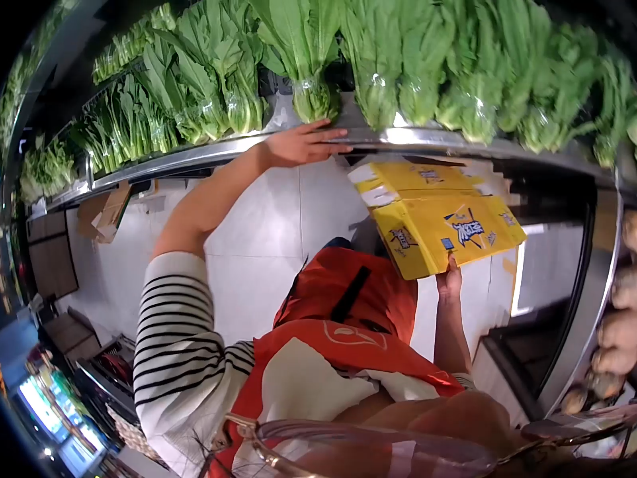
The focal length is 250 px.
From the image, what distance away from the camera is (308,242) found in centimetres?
133.9

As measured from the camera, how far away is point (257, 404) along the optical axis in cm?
17.9

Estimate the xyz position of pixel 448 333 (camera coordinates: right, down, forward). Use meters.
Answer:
(0.275, 0.205, 0.442)

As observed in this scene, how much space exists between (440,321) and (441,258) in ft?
0.543

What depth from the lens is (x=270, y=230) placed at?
1.346 m

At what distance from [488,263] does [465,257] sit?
2.753 ft

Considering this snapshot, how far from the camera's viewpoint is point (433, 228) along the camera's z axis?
0.623 metres

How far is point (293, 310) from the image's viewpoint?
0.586 meters

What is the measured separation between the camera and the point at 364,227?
1244 mm

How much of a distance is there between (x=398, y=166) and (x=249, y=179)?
60.6 centimetres

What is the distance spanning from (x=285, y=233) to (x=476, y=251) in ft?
3.196

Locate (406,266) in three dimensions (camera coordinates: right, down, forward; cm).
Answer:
(20.8, 6.6, 55.5)

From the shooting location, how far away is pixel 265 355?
8.84 inches

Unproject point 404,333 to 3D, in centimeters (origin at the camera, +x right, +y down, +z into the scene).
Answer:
(22.4, 25.2, 58.3)

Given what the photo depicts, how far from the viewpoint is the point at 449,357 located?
0.404 metres

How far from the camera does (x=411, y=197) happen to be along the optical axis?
0.681m

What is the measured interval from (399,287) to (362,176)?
14.28 inches
